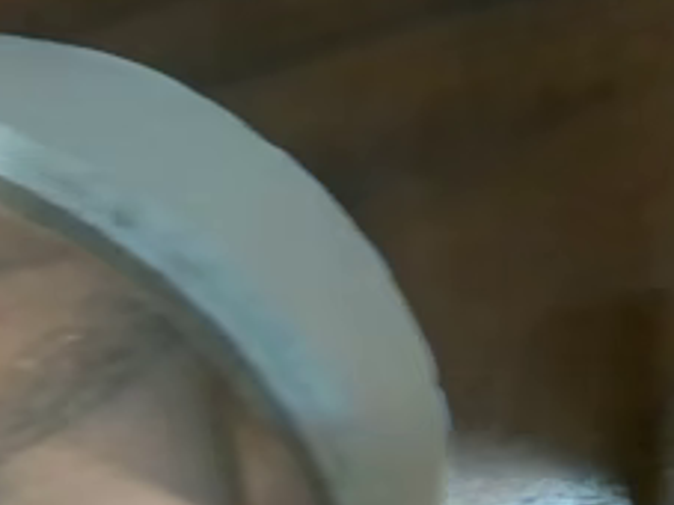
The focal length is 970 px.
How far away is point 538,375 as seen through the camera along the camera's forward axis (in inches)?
3.73

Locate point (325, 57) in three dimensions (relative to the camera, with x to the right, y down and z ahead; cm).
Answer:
(-0.1, -1.8, 8.9)

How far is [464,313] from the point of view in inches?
3.70

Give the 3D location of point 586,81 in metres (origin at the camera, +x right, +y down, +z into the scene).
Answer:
(0.022, -0.015, 0.084)

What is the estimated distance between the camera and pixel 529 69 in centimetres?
8.5

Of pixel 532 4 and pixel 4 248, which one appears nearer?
pixel 532 4

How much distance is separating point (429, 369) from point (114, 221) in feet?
0.125

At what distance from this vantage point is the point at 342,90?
0.293 feet

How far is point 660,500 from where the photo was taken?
9.6 centimetres

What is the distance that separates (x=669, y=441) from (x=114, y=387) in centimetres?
5.8

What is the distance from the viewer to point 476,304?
94mm

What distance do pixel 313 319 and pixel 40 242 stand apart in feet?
0.124

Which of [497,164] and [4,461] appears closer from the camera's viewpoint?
[497,164]

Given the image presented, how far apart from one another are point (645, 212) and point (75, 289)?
0.058 meters

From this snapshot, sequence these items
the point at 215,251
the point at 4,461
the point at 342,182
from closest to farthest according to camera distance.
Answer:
the point at 215,251, the point at 342,182, the point at 4,461

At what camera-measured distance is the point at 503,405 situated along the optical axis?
0.317ft

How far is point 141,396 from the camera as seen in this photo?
0.347 feet

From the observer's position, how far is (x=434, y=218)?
91 mm

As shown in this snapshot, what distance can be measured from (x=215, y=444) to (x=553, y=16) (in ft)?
0.187

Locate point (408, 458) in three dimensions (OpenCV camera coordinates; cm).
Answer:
(0.7, 1.8, 8.6)

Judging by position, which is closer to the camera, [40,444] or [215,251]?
[215,251]

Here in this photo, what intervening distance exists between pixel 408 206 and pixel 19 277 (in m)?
0.042

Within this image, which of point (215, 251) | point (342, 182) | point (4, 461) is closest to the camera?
point (215, 251)
